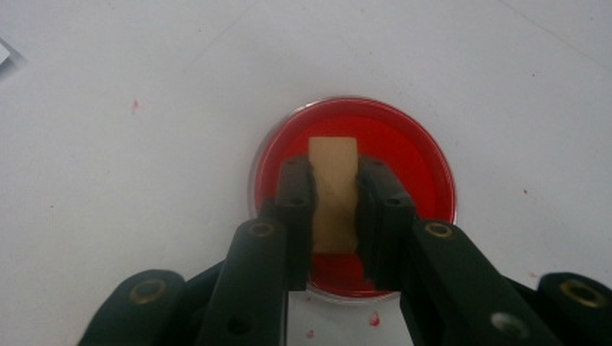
- I'd like the distance from the camera to the tan rectangular block near [334, 173]. [metres] Just the number.
= 0.095
- Which has the larger depth value, point [429, 113] or point [448, 232]?
= point [429, 113]
- How far are point [448, 232] and the tan rectangular block near [334, 173] from each other? [metres] Just the number.
= 0.036
- In terms of distance from the camera, does point [303, 127] exceed point [583, 143]? (Y/N)
= N
- Depth reading at point [459, 189]? [metres] Just the number.
= 0.136
- How far from the camera would you say point [84, 182] is? [metres] Just the number.
= 0.122
- Point [84, 182] and point [546, 150]: distance? [metres] Just the number.
= 0.201
- In this picture, how far from the camera is point [546, 150]? [metres] Just the number.
= 0.145
